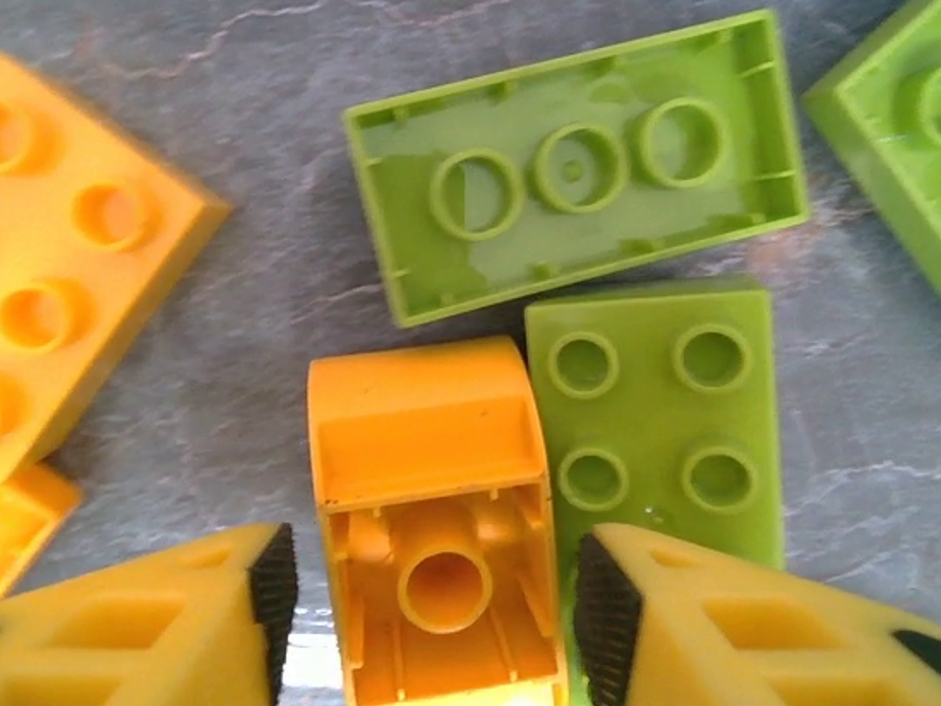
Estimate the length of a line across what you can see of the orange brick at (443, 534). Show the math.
True size ≈ 3.0 cm
Opposite edges: (324, 547), (551, 524)
Size in the image = √((551 - 324)² + (547 - 524)²) = 228 px
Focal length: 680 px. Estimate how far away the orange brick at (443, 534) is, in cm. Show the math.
Depth = focal length × true size / size in the image = 680 × 3.0 / 228 = 8.9 cm
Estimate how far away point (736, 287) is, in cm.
9.8
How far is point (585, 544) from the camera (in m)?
0.091
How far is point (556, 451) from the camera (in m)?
0.097
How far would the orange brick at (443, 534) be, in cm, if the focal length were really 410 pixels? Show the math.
Depth = focal length × true size / size in the image = 410 × 3.0 / 228 = 5.4 cm
